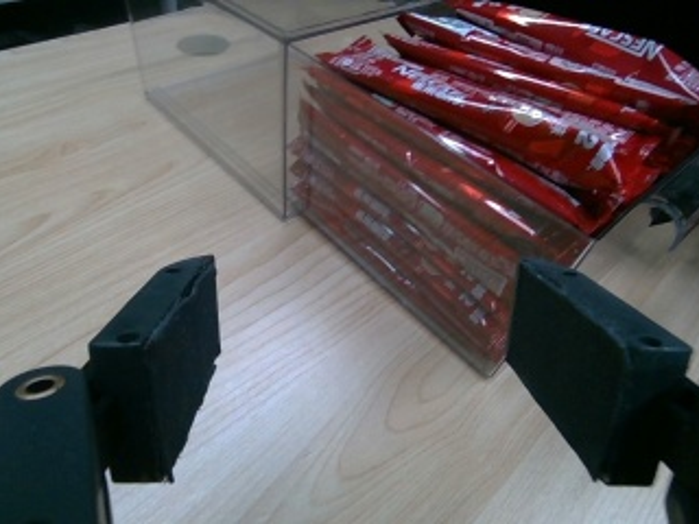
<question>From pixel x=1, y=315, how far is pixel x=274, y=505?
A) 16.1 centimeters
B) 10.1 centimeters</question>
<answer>A) 16.1 centimeters</answer>
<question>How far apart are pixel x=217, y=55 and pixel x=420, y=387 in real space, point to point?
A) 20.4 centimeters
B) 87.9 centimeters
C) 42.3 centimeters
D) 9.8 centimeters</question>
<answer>A) 20.4 centimeters</answer>
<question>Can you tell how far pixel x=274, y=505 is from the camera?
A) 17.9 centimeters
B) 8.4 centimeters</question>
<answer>A) 17.9 centimeters</answer>
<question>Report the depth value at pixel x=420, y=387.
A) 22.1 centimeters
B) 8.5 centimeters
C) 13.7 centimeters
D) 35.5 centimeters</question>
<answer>A) 22.1 centimeters</answer>
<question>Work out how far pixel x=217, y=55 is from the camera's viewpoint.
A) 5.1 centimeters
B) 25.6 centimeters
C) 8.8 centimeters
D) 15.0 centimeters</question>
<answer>B) 25.6 centimeters</answer>
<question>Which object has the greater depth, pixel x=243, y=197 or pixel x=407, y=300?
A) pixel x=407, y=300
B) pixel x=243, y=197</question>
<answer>B) pixel x=243, y=197</answer>
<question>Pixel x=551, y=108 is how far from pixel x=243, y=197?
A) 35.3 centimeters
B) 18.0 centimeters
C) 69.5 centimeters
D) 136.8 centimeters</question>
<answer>B) 18.0 centimeters</answer>
